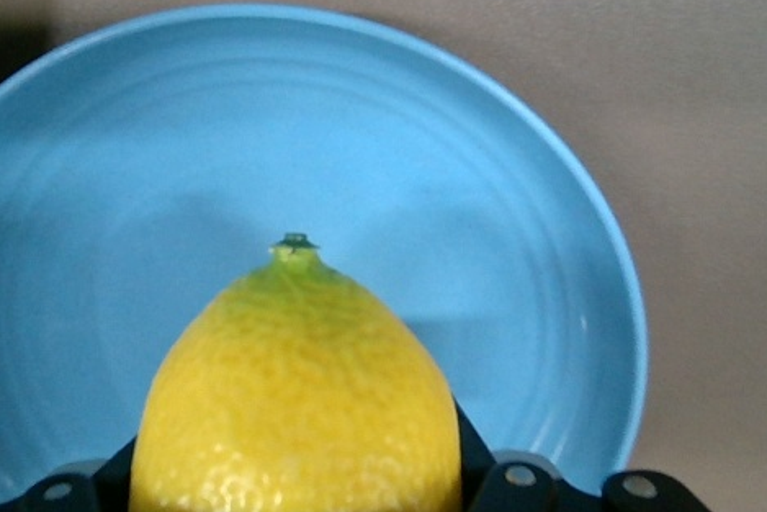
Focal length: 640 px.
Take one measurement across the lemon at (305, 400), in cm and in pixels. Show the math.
True span ≈ 5.6 cm
Edges: (148, 400), (452, 400)
Span in the image = 452 - 148 = 304 px
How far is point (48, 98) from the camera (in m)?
0.15
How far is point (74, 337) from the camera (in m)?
0.18
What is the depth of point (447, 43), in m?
0.17
